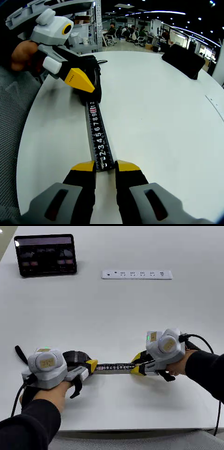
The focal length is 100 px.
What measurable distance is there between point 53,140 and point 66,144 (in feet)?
0.086

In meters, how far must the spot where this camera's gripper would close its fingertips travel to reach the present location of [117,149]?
0.024

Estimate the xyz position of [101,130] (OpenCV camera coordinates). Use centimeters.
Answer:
(-1.5, 2.6, 13.9)

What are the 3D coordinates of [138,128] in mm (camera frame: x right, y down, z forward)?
(44, 27, 162)

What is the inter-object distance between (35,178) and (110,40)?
4523 millimetres

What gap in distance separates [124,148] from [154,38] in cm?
503.4

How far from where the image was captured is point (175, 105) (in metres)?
0.206

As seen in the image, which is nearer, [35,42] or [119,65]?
[35,42]

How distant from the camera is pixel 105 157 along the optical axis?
0.379 ft

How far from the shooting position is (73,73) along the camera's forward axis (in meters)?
0.131

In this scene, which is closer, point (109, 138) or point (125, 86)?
point (109, 138)

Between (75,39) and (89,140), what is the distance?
114.6cm

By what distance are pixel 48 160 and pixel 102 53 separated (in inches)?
19.82

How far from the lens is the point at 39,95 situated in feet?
0.718

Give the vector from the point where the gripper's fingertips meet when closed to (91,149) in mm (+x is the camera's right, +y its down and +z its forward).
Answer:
(-19, -14, 4)

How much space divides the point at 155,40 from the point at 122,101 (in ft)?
16.103

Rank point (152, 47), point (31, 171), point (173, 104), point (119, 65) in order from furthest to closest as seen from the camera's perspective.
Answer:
point (152, 47), point (119, 65), point (173, 104), point (31, 171)

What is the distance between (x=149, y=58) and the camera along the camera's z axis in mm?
428

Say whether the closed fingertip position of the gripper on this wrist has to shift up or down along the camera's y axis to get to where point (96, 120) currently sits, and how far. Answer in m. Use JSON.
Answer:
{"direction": "up", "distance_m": 0.052}

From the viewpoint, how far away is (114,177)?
0.356 ft

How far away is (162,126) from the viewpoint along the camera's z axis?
165 mm

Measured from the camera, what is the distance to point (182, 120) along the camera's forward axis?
6.90 inches

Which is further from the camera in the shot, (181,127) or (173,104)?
(173,104)

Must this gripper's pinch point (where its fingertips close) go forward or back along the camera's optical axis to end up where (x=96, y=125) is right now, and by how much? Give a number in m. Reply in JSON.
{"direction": "forward", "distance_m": 0.021}

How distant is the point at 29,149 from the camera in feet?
0.394

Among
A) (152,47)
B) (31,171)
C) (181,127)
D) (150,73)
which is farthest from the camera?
(152,47)

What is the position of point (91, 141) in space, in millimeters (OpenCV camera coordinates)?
(-28, 41, 131)
